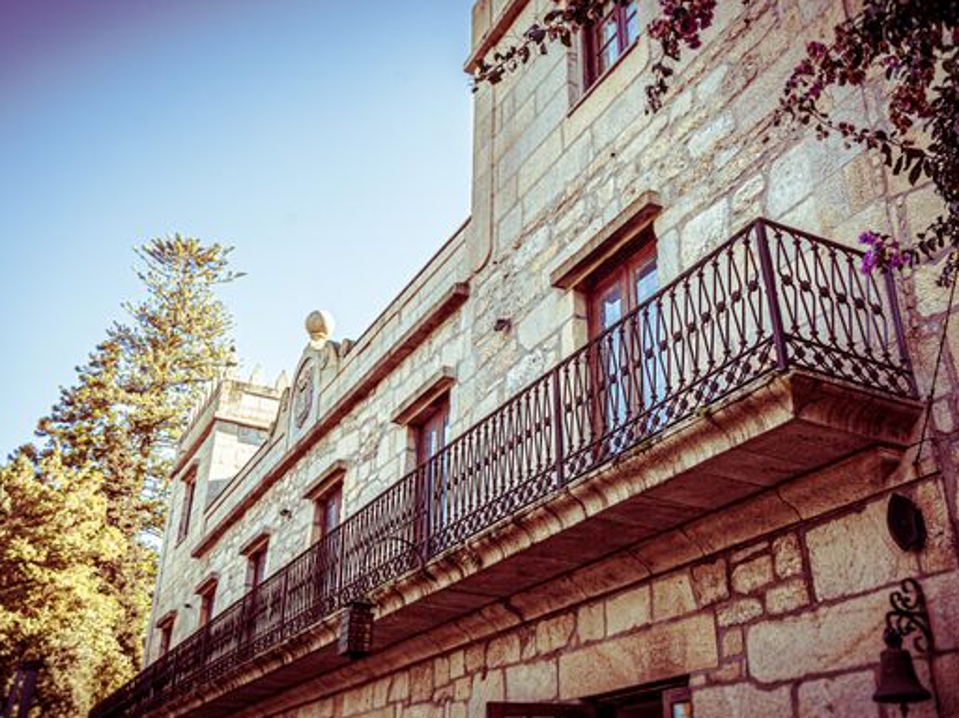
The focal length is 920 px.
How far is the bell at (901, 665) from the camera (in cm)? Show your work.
Endpoints: (894, 632), (894, 704)
Physical size ≈ 28.3 cm
Apparent size = 704 - 632 = 72 px
Distance from the camera = focal length * physical size / apparent size = 920 * 28.3 / 72 = 361.6 cm
